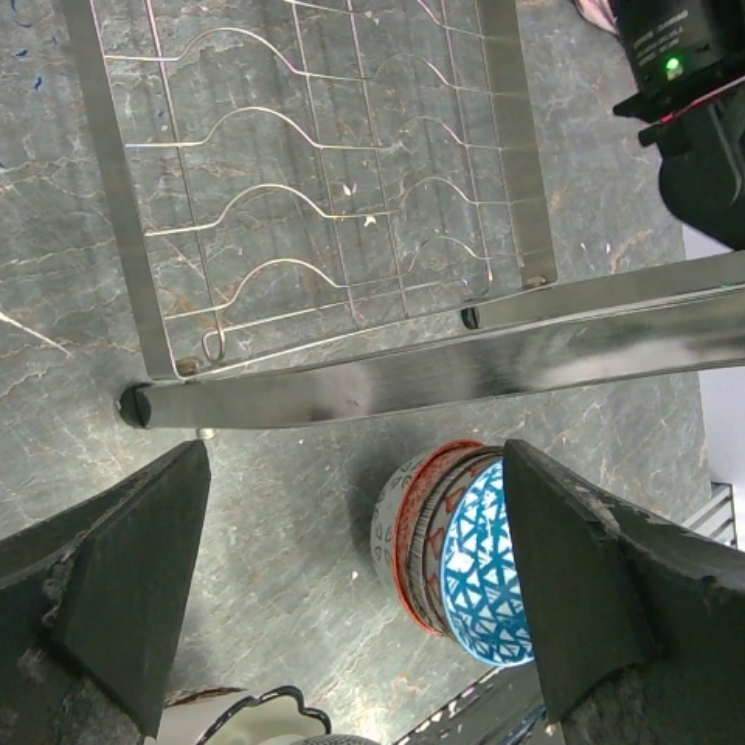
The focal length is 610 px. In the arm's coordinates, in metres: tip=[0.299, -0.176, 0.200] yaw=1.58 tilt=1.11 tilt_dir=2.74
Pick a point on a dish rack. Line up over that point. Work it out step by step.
Dish rack: pixel (323, 174)
Spot straight below the gripper: (114, 438)
Offset right in the image ≈ 0.123 m
Offset up in the image ≈ 0.163 m
Image right, in the arm's axes = (cos(yaw), sin(yaw)) = (cos(1.58), sin(1.58)) = (-0.009, 1.000)
Image up, in the arm's axes = (-sin(yaw), cos(yaw)) = (-1.000, -0.009)
Move = offset right × image right + offset up × image up = 0.123 × (-0.009, 1.000) + 0.163 × (-1.000, -0.009) = (-0.164, 0.122) m
New position = tip + move = (0.299, -0.176) + (-0.164, 0.122) = (0.135, -0.054) m
Distance to move = √((-0.164)² + 0.122²) = 0.204 m
Lined up to begin with (within 0.02 m)? 0.204 ≥ 0.02, so no
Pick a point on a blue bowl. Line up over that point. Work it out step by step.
Blue bowl: pixel (481, 590)
Spot straight below the gripper: (114, 438)
Offset right in the image ≈ 0.154 m
Offset up in the image ≈ -0.079 m
Image right, in the arm's axes = (cos(yaw), sin(yaw)) = (cos(1.58), sin(1.58)) = (-0.009, 1.000)
Image up, in the arm's axes = (-sin(yaw), cos(yaw)) = (-1.000, -0.009)
Move = offset right × image right + offset up × image up = 0.154 × (-0.009, 1.000) + (-0.079) × (-1.000, -0.009) = (0.078, 0.155) m
New position = tip + move = (0.299, -0.176) + (0.078, 0.155) = (0.377, -0.021) m
Distance to move = √(0.078² + 0.155²) = 0.174 m
Lined up to begin with (within 0.02 m)? 0.174 ≥ 0.02, so no
